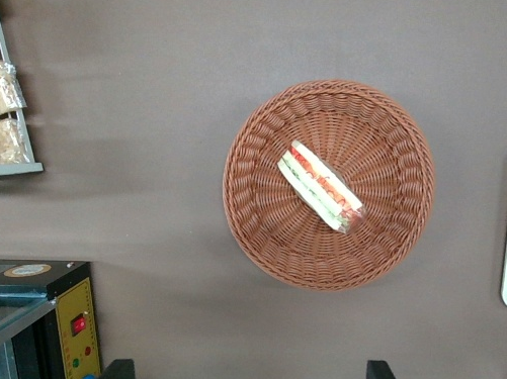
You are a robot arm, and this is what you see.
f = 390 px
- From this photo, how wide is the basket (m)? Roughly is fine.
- The basket: about 0.29 m.
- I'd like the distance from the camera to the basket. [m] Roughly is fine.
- 0.56 m, roughly.
